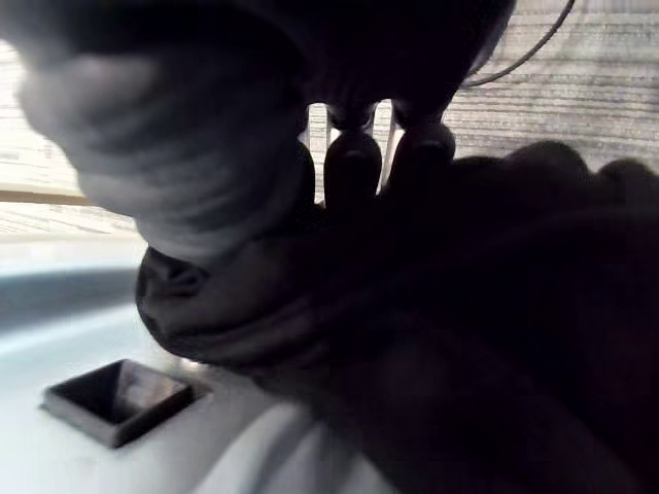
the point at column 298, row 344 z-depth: 7.7 centimeters.
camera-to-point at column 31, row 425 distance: 6.1 centimeters.
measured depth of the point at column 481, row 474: 6.2 centimeters.
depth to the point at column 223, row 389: 7.7 centimeters.
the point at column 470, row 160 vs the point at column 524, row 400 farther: The point at column 470, row 160.
